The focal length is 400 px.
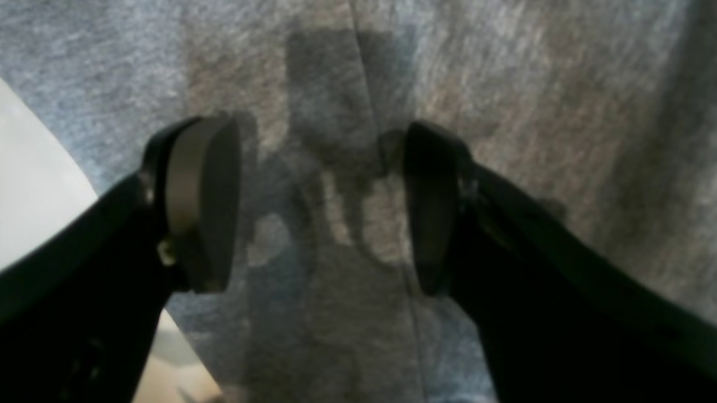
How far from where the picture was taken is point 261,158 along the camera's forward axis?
5.00 inches

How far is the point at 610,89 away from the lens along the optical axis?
0.335 feet

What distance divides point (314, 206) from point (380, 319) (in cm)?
4.2

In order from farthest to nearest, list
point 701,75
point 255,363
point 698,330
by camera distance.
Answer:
point 255,363, point 701,75, point 698,330

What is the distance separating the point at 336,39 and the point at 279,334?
100mm

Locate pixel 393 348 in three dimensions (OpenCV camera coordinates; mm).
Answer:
(11, 47, 132)

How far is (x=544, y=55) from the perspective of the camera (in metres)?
0.103

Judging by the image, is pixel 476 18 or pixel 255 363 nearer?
pixel 476 18

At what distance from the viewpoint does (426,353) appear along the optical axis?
0.428ft

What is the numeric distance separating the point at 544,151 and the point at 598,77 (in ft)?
0.069

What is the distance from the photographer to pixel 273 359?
0.144 metres

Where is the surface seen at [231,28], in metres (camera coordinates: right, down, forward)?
(-0.039, -0.053, 0.118)

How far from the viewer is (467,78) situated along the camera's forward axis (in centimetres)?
10.9

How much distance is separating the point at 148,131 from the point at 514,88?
0.114 m

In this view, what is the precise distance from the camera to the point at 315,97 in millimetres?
119

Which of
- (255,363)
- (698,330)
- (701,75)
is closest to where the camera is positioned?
(698,330)

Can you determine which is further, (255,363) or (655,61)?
(255,363)

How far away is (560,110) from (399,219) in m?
0.051

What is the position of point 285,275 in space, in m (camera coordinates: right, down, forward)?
(-0.025, 0.025, 0.137)

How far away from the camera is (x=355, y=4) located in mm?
109

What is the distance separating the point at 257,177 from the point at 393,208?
0.045 meters

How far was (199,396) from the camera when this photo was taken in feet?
0.524

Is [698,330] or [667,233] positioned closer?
[698,330]
